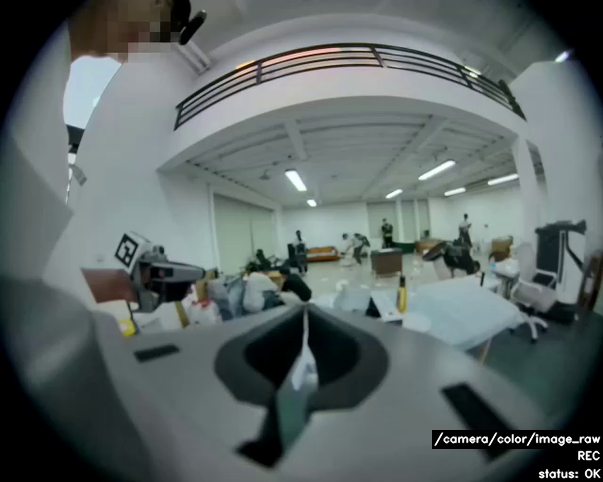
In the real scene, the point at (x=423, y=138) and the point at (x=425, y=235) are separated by 5.6 meters, point to point.
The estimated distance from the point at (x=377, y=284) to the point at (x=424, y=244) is 3.4 meters.
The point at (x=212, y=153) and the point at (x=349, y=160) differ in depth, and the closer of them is the point at (x=212, y=153).
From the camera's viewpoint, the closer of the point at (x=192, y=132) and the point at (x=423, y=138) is the point at (x=192, y=132).
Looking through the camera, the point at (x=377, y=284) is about 3.2 meters away.
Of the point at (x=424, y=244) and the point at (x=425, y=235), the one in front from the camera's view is the point at (x=424, y=244).
